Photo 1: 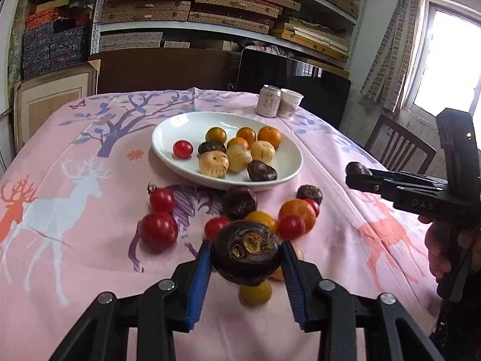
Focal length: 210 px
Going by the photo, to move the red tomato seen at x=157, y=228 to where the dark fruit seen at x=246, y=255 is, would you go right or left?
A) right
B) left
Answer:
A
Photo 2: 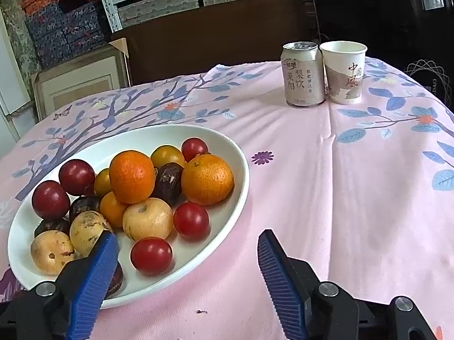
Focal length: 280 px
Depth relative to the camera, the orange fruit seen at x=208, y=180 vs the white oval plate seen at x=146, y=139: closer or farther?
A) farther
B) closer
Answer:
B
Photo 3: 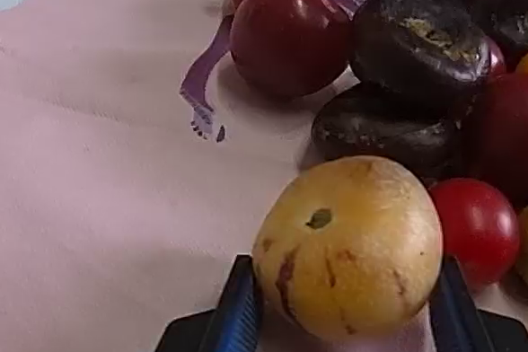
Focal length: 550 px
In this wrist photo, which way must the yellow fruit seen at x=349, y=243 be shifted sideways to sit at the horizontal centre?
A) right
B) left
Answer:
B
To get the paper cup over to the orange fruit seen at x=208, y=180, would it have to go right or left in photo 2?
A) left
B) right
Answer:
A
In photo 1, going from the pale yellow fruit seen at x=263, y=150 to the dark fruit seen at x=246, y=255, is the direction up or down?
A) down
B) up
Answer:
A
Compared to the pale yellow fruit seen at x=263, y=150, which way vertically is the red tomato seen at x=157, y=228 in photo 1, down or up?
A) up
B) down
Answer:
B
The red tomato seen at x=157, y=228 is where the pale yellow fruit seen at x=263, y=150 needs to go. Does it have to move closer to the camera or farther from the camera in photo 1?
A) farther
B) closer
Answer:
B
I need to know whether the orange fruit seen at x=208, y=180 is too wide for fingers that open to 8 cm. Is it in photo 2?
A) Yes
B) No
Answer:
B
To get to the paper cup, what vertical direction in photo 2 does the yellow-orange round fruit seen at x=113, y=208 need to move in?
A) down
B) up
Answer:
B
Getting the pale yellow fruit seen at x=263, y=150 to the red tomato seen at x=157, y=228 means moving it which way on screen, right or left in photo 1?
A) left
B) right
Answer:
A
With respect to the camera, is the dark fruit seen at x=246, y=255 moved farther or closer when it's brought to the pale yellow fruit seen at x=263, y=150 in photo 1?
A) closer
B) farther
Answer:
B
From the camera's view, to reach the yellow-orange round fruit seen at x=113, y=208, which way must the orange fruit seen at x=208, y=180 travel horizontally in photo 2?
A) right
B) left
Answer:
B
